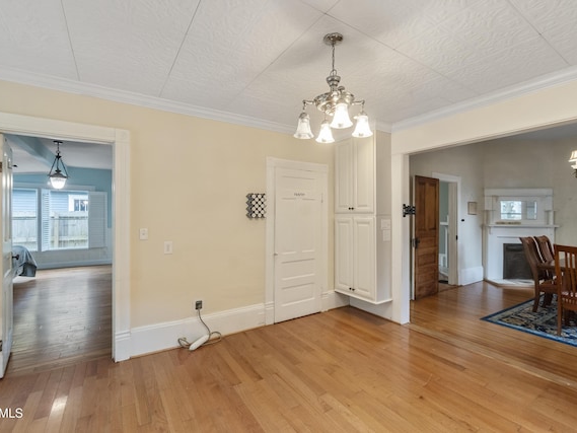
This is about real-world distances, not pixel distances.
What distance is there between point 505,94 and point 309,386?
3.06 m

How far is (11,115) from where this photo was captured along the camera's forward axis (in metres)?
2.32

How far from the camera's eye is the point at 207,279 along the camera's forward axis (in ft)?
10.4

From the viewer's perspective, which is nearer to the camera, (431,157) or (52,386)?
(52,386)

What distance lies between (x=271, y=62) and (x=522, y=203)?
6106 mm

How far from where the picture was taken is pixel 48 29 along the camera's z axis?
5.94 feet

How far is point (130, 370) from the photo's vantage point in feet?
8.38

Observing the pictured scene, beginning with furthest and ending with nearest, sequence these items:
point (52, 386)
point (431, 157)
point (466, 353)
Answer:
1. point (431, 157)
2. point (466, 353)
3. point (52, 386)

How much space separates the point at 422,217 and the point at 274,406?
3.74 m

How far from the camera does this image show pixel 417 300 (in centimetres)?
453

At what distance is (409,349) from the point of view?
9.50ft

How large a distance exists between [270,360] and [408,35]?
283 centimetres

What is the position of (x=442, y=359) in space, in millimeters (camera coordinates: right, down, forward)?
(1466, 1359, 2683)

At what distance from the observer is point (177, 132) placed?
3014 mm

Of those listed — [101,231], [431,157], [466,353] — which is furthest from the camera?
[101,231]

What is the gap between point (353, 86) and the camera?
2.52 meters

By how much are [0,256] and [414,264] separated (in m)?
4.89

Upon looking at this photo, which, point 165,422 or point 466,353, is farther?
point 466,353

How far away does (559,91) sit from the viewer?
227cm

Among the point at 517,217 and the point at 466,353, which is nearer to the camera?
the point at 466,353

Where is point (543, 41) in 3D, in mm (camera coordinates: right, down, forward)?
(1674, -1154, 1841)

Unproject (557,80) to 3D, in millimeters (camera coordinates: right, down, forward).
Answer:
(2160, -1092, 2248)

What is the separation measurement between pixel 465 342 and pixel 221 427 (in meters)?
2.61
